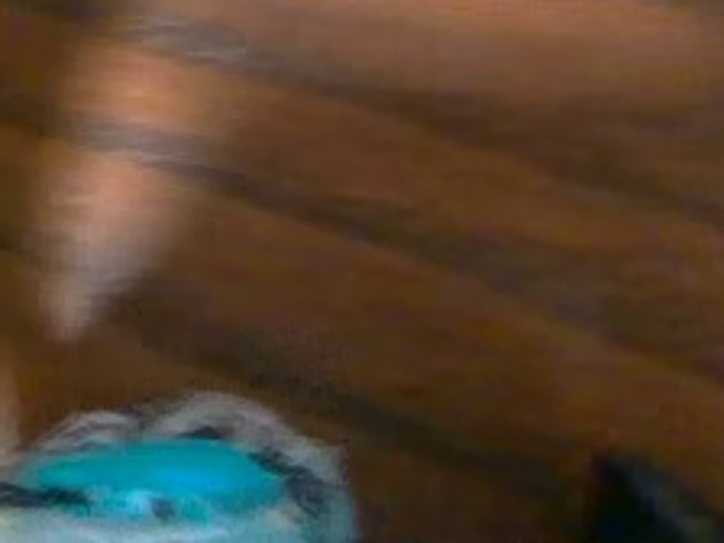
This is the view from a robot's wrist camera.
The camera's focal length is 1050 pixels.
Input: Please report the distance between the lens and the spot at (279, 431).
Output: 105 mm
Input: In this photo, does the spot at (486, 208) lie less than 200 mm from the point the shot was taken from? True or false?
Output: true
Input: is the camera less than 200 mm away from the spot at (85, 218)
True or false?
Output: true
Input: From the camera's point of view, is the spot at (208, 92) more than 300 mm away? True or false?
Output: false
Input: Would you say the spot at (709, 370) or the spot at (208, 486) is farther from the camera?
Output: the spot at (709, 370)
